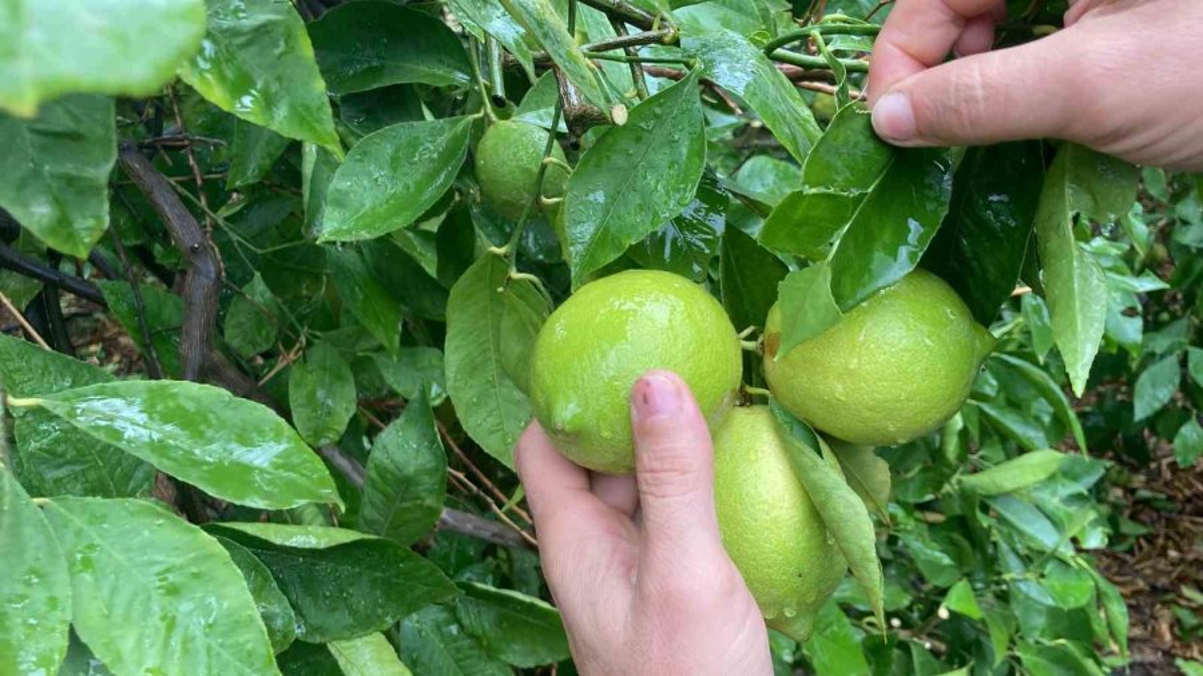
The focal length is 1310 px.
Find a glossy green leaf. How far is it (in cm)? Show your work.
Location: (201, 440)
Edges: (48, 394), (337, 493)
Size in pixels = sqrt((337 - 48)^2 + (493 - 394)^2) = 305 px
Real size: about 8.2 cm
Depth = focal length * real size / size in pixels = 1310 * 8.2 / 305 = 35.2 cm
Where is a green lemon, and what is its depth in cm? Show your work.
Location: (773, 524)
Edges: (735, 409), (808, 636)
Size in pixels = sqrt((808 - 735)^2 + (636 - 409)^2) = 238 px
Real size: about 7.3 cm
Depth = focal length * real size / size in pixels = 1310 * 7.3 / 238 = 40.2 cm
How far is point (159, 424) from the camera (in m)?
0.349
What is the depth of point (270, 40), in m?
0.322
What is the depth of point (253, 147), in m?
0.512
